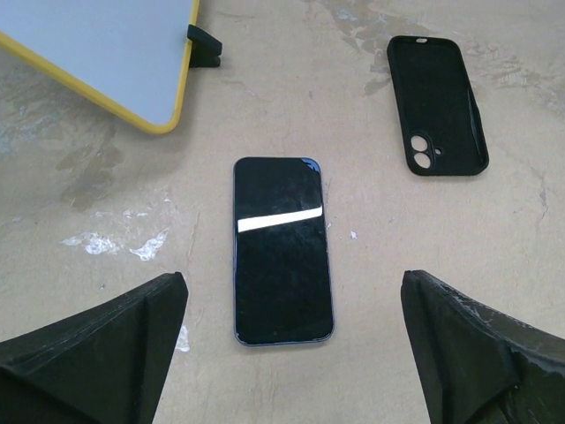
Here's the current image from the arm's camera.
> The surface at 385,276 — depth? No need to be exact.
The depth is 12 in.
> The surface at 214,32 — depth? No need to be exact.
The depth is 14 in.
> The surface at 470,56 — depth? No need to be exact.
The depth is 15 in.
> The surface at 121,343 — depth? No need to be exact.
The depth is 4 in.
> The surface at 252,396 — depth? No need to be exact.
The depth is 10 in.
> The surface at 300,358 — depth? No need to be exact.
The depth is 11 in.
